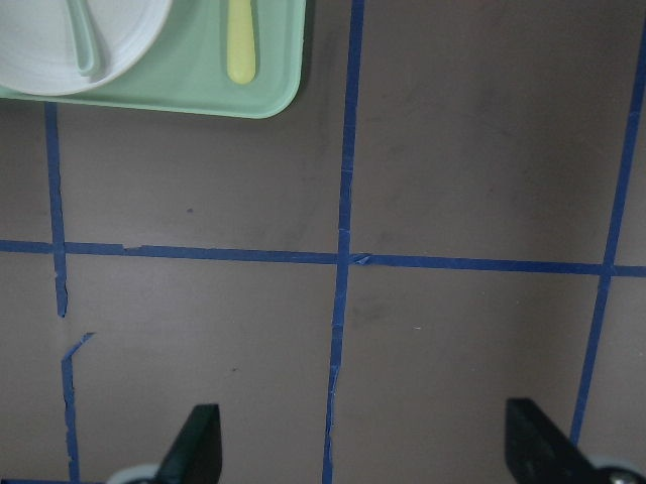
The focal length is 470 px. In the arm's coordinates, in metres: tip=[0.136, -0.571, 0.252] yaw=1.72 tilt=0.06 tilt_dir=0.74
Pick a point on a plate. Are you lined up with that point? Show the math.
Plate: at (36, 47)
Going straight down, the gripper lands at: (332, 266)
Error right in the picture: about -0.221 m
Error up in the picture: about 0.182 m
Picture right, in the arm's axes = (cos(yaw), sin(yaw)) = (cos(1.72), sin(1.72)) = (-0.149, 0.989)
Picture up, in the arm's axes = (-sin(yaw), cos(yaw)) = (-0.989, -0.149)
Move = error right * picture right + error up * picture up = -0.221 * (-0.149, 0.989) + 0.182 * (-0.989, -0.149) = (-0.147, -0.246) m
Goal = tip + move = (0.136, -0.571) + (-0.147, -0.246) = (-0.011, -0.817) m
Length of the move = sqrt((-0.147)^2 + (-0.246)^2) = 0.287 m
Lined up (within 0.02 m)? 0.287 >= 0.02, so no
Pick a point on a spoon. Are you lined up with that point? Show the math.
Spoon: at (88, 59)
Going straight down, the gripper lands at: (332, 266)
Error right in the picture: about -0.182 m
Error up in the picture: about 0.171 m
Picture right, in the arm's axes = (cos(yaw), sin(yaw)) = (cos(1.72), sin(1.72)) = (-0.149, 0.989)
Picture up, in the arm's axes = (-sin(yaw), cos(yaw)) = (-0.989, -0.149)
Move = error right * picture right + error up * picture up = -0.182 * (-0.149, 0.989) + 0.171 * (-0.989, -0.149) = (-0.142, -0.205) m
Goal = tip + move = (0.136, -0.571) + (-0.142, -0.205) = (-0.006, -0.776) m
Length of the move = sqrt((-0.142)^2 + (-0.205)^2) = 0.249 m
Lined up (within 0.02 m)? 0.249 >= 0.02, so no
